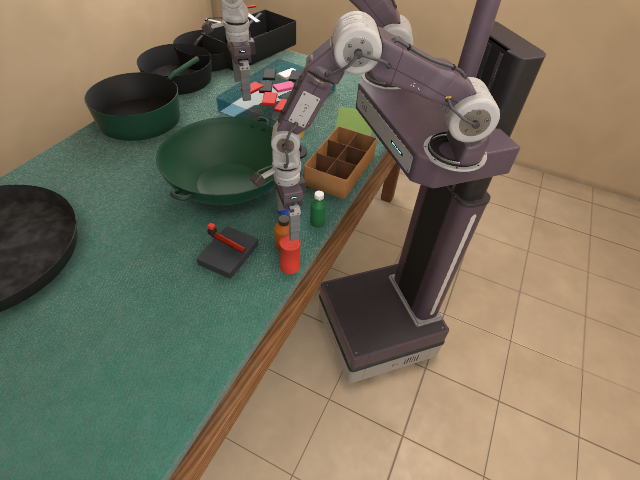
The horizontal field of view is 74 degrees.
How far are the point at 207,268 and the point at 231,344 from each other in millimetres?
271

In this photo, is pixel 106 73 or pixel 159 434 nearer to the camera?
pixel 159 434

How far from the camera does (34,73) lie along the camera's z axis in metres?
2.200

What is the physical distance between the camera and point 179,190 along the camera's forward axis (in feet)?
4.337

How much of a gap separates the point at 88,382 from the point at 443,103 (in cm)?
103.5

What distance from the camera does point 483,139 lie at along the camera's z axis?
0.912 m

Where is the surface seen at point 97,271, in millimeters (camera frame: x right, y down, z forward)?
(-658, 93, 1253)

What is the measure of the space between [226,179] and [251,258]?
390mm

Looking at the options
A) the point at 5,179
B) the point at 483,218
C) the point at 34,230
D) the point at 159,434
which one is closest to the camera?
the point at 159,434

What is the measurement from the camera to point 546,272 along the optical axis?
90.12 inches

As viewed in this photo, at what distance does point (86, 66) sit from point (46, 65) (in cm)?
24.6

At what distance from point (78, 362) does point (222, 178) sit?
77.0cm

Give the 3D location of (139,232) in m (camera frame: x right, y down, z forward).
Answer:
(-0.583, -0.024, 1.368)

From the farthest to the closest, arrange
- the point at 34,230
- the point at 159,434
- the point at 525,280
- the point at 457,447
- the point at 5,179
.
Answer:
the point at 525,280, the point at 457,447, the point at 5,179, the point at 34,230, the point at 159,434

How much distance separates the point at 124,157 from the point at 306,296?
3.041 feet

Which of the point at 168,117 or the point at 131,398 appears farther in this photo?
the point at 168,117

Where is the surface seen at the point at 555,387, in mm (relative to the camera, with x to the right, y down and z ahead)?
(1023, 641, 1841)

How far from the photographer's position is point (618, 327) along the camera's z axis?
6.789 ft

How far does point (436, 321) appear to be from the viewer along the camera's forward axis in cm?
175.3

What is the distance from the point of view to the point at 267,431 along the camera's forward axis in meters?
1.657

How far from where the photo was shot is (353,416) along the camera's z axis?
1.713m

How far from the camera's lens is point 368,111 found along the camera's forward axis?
116.5 cm

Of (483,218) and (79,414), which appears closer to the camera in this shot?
(79,414)
